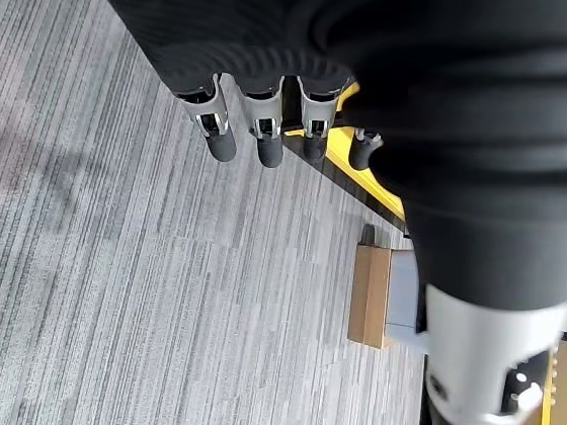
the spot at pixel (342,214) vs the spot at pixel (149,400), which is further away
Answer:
The spot at pixel (342,214).
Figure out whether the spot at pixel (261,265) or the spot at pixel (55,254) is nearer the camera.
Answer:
The spot at pixel (55,254).
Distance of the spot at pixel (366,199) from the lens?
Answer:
118.0 centimetres.
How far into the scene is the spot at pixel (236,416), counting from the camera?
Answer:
75.1 centimetres.
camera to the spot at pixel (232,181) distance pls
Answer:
71.4 centimetres.
